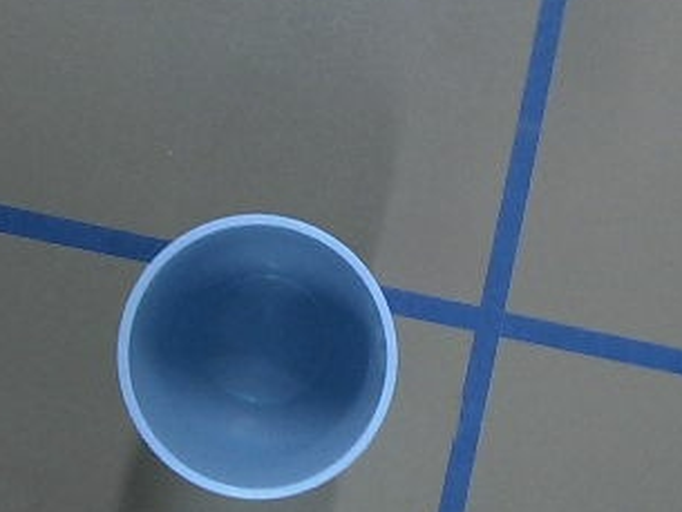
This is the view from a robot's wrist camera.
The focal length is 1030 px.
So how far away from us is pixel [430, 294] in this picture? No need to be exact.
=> 40 cm
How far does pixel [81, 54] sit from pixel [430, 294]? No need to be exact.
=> 16 cm
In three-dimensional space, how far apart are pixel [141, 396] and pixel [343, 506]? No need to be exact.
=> 13 cm
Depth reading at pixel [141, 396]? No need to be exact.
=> 30 cm
